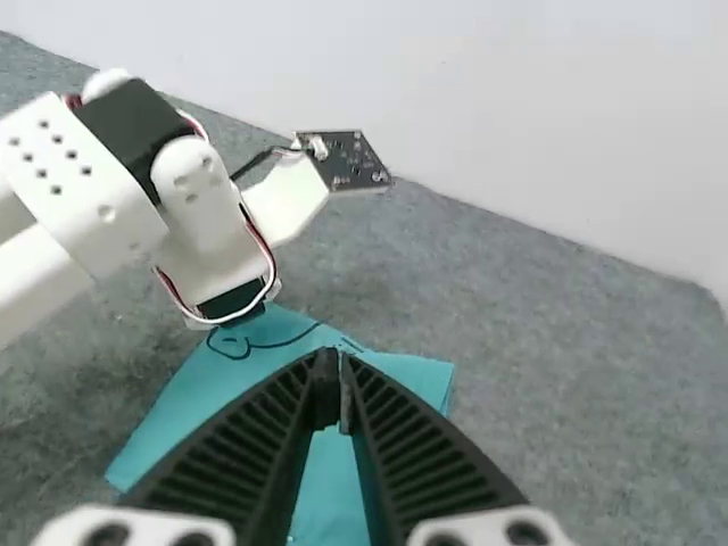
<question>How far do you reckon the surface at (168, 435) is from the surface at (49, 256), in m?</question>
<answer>The straight-line distance between the surface at (168, 435) and the surface at (49, 256) is 0.159 m.</answer>
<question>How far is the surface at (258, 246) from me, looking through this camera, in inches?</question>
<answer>From where the picture was taken, the surface at (258, 246) is about 9.3 in away.</answer>
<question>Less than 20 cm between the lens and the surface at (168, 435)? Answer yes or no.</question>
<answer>no</answer>
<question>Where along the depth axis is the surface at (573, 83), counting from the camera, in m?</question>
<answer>The surface at (573, 83) lies at roughly 0.480 m from the camera.</answer>
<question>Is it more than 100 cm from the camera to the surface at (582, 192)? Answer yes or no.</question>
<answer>no</answer>
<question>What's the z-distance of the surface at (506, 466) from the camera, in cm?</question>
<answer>The camera is separated from the surface at (506, 466) by 36.2 cm.</answer>
